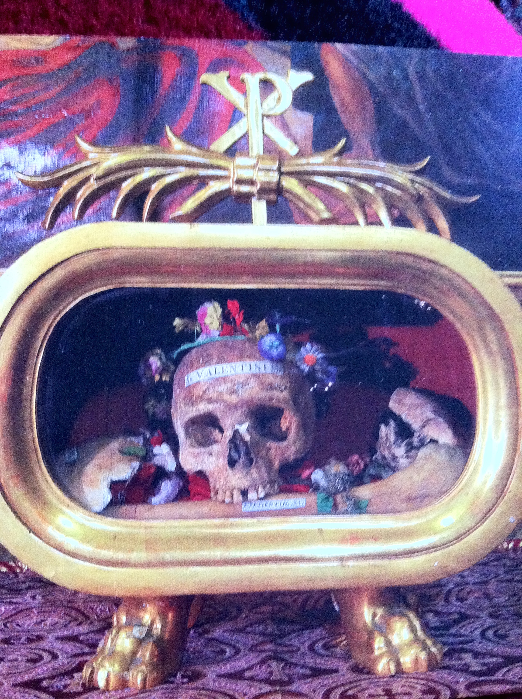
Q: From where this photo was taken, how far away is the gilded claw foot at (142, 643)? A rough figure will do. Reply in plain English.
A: The range from the camera to the gilded claw foot at (142, 643) is 92 centimeters.
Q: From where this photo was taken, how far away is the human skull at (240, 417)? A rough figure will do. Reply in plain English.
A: The range from the camera to the human skull at (240, 417) is 96 centimeters.
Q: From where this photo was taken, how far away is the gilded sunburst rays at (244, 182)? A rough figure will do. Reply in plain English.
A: The range from the camera to the gilded sunburst rays at (244, 182) is 95 centimeters.
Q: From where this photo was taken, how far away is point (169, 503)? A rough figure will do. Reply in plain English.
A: The range from the camera to point (169, 503) is 94 centimeters.
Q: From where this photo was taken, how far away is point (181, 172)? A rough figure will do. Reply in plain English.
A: The range from the camera to point (181, 172) is 95 centimeters.
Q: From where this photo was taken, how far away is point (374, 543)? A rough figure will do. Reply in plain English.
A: The range from the camera to point (374, 543) is 94 centimeters.
